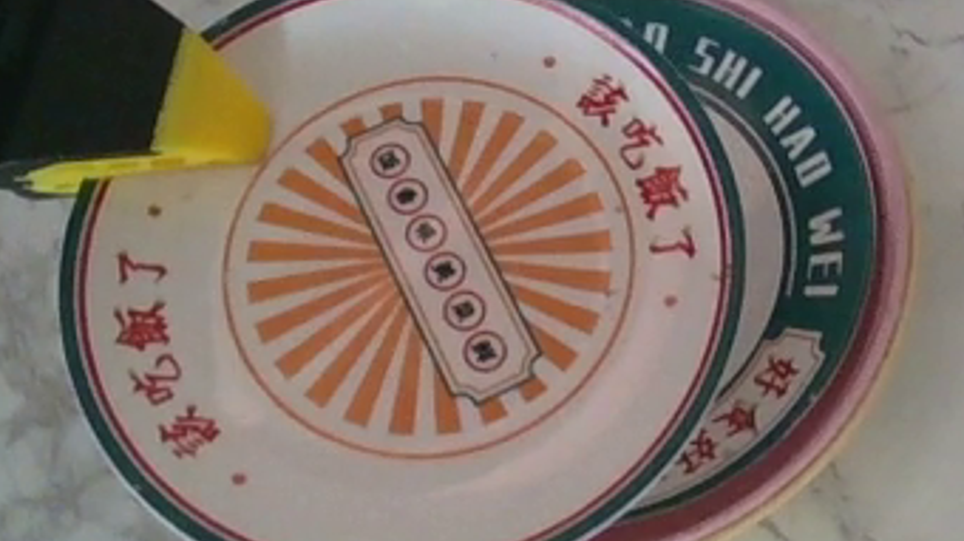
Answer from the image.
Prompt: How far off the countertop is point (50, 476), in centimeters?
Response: About 0.0 centimeters

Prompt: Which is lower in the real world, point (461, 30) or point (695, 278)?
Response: Point (695, 278)

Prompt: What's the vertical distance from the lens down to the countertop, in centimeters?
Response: About 31.6 centimeters

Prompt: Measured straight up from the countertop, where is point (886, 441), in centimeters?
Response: About 0.0 centimeters

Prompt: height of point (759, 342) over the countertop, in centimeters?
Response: About 1.7 centimeters

